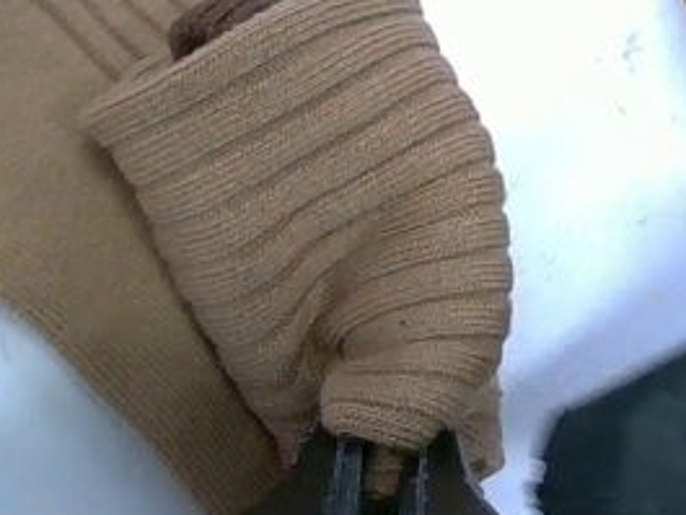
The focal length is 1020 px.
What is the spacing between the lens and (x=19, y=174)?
0.149 meters

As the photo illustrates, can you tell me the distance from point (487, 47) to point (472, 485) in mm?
132

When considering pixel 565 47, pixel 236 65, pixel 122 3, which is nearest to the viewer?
pixel 236 65

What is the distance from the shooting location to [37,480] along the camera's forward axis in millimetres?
144

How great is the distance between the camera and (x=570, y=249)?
0.213m

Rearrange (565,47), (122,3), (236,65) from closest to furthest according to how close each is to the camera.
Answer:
(236,65)
(122,3)
(565,47)

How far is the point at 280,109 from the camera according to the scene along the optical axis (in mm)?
145

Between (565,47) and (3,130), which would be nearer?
(3,130)

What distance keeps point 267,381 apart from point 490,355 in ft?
0.114

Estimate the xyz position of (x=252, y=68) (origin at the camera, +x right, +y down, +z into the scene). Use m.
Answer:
(-0.012, -0.026, 0.145)

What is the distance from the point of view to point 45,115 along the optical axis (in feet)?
0.503

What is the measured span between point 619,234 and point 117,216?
11.8 centimetres

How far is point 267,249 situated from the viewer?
14.5 centimetres

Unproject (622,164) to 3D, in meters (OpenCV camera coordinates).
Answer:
(0.065, -0.022, 0.231)

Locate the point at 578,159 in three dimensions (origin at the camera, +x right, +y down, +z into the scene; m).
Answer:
(0.053, -0.022, 0.223)

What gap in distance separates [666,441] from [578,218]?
0.120 metres

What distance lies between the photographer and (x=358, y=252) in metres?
0.144

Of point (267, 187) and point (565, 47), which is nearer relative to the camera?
point (267, 187)

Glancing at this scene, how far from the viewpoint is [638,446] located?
103 millimetres

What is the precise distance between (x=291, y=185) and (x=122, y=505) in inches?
2.07

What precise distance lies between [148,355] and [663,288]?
0.412 ft

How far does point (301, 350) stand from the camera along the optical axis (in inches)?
5.80
